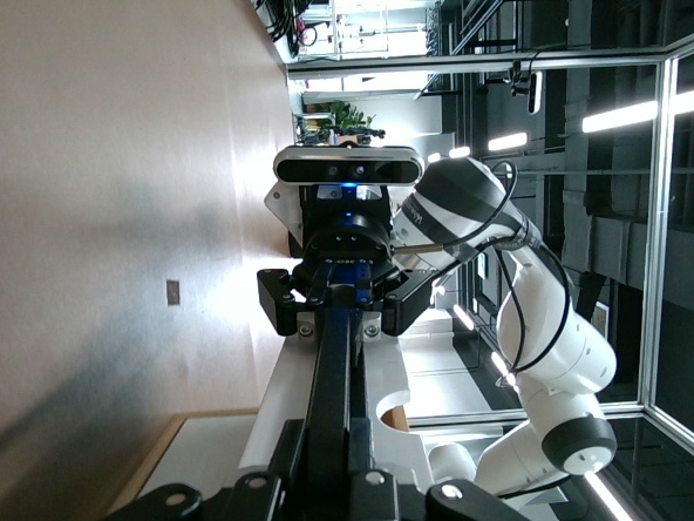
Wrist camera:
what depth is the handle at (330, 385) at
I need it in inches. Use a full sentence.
In this image, the depth of the handle at (330, 385) is roughly 7 in.
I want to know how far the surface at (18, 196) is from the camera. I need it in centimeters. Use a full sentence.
The surface at (18, 196) lies at roughly 24 cm from the camera.
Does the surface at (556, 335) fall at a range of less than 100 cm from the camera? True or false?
true
